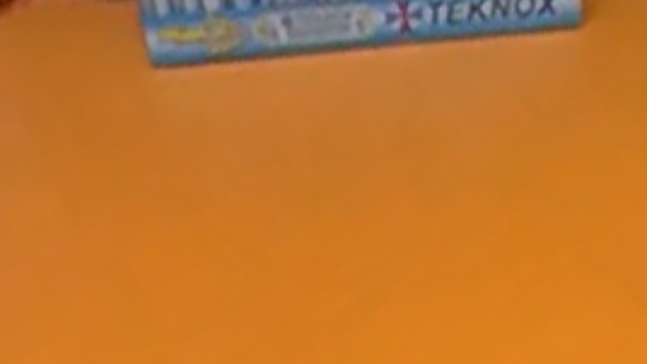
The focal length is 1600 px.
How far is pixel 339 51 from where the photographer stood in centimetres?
55.8

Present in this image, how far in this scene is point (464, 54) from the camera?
543 mm

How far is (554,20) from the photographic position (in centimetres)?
55.2

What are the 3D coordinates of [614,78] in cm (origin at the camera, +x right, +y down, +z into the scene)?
(10.1, -3.6, 55.2)

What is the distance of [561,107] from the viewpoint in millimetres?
539

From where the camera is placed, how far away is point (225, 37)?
56.4 centimetres

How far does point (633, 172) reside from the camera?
534 millimetres

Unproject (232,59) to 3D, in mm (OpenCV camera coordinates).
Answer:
(-32, -43, 571)

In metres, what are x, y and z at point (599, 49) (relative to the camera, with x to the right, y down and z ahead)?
(0.096, -0.046, 0.554)

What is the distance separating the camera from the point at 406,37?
55.5cm

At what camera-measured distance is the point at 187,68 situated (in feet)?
1.856

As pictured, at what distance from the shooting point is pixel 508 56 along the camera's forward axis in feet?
1.782
